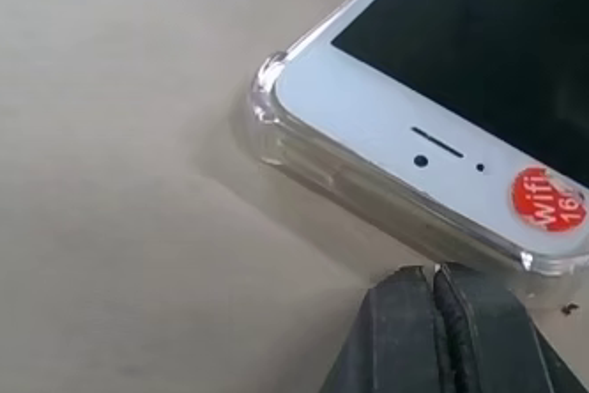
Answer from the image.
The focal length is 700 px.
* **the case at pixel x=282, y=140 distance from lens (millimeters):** 111
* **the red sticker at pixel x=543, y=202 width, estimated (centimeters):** 1.1
